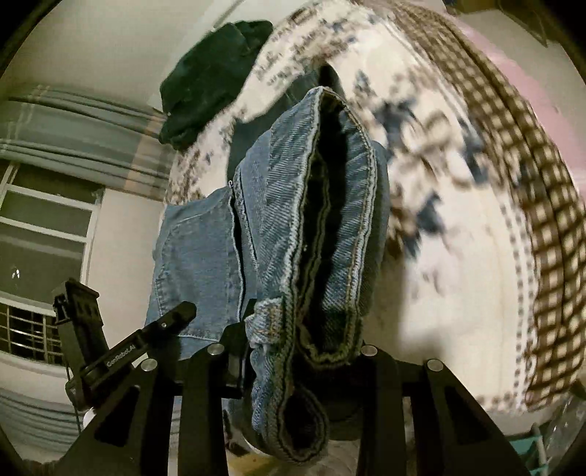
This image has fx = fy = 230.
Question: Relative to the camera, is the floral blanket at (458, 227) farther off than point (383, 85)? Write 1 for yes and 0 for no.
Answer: 0

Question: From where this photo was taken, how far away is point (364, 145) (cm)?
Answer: Looks like 8.8 centimeters.

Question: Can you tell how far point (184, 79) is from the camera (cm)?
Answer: Point (184, 79) sits about 83.4 centimeters away.

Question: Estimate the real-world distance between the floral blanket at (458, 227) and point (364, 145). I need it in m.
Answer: 0.173 meters

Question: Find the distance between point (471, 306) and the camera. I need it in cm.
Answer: I'd estimate 16.6 centimeters.

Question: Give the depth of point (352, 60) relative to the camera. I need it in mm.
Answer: The depth is 298 millimeters.

